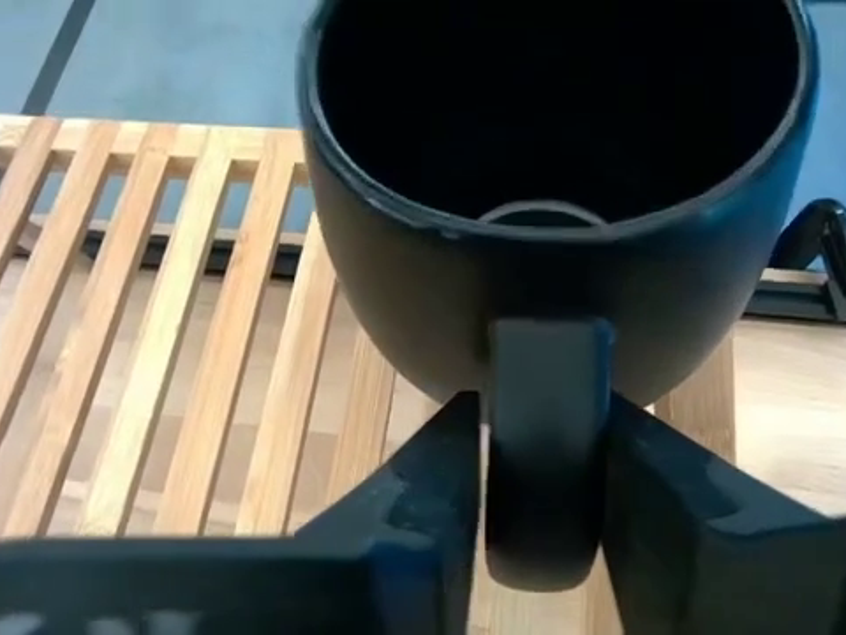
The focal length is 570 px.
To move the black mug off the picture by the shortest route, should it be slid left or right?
right
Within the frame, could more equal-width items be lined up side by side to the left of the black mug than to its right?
yes
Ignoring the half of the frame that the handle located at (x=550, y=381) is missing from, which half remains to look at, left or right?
right
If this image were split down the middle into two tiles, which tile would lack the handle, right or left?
left
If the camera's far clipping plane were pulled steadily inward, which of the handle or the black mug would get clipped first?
the black mug
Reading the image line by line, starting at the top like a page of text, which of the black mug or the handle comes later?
the handle
